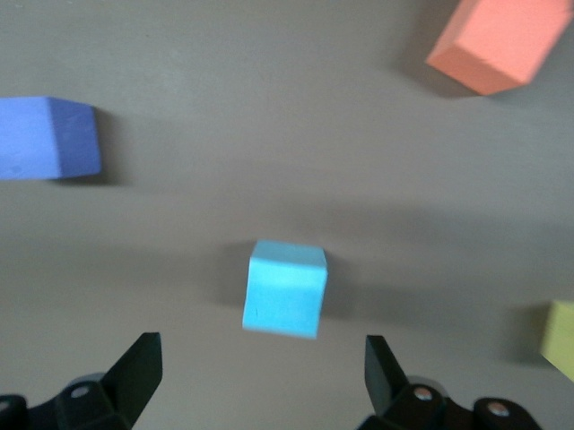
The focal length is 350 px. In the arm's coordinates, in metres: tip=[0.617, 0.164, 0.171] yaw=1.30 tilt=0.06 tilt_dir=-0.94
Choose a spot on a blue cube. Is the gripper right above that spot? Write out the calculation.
Blue cube: pixel (288, 272)
Going straight down, the gripper lands at: (280, 267)
Gap right in the image ≈ 0.006 m
Gap up in the image ≈ -0.004 m
Image right, in the arm's axes = (cos(yaw), sin(yaw)) = (cos(1.30), sin(1.30)) = (0.267, 0.964)
Image up, in the arm's axes = (-sin(yaw), cos(yaw)) = (-0.964, 0.267)
Move = gap right × image right + gap up × image up = 0.006 × (0.267, 0.964) + (-0.004) × (-0.964, 0.267) = (0.005, 0.005) m
Goal = tip + move = (0.617, 0.164) + (0.005, 0.005) = (0.622, 0.169) m
Distance to move = √(0.005² + 0.005²) = 0.007 m
Lined up (within 0.02 m)? 0.007 < 0.02, so yes
